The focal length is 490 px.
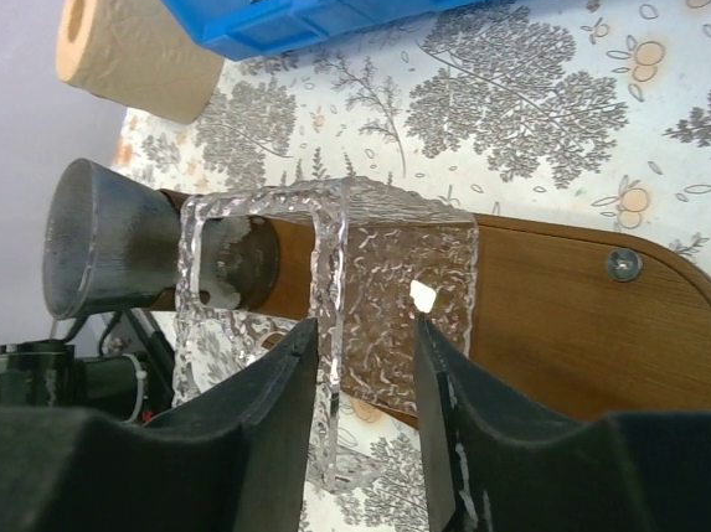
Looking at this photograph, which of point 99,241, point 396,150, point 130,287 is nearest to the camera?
point 99,241

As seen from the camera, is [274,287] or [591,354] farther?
[274,287]

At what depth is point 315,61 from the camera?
346 millimetres

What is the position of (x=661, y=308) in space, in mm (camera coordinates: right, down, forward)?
(101, 14, 156)

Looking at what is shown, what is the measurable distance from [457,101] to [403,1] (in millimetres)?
55

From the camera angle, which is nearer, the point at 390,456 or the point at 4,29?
the point at 390,456

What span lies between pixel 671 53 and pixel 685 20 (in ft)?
0.042

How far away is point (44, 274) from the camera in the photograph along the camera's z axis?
27.1 centimetres

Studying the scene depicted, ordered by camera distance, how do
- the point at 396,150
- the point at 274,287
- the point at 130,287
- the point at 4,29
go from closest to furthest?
the point at 130,287 → the point at 396,150 → the point at 274,287 → the point at 4,29

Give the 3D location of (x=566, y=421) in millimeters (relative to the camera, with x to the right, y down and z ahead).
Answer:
(33, 24, 74)

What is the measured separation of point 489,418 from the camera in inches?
2.98

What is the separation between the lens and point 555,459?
4.4cm

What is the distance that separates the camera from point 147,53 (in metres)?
0.399

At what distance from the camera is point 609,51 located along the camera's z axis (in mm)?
203

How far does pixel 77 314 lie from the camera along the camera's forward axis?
0.240m

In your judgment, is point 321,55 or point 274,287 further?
point 321,55

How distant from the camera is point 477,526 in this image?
0.219 feet

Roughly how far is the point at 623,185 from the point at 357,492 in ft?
0.695

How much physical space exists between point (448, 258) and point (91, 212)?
0.633 feet

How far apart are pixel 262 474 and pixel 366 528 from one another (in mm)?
226

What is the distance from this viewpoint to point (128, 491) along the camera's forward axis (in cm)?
4.2

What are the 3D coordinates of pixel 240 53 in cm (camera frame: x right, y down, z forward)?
(-8.4, -15.5, 35.8)

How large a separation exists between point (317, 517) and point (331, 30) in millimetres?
296
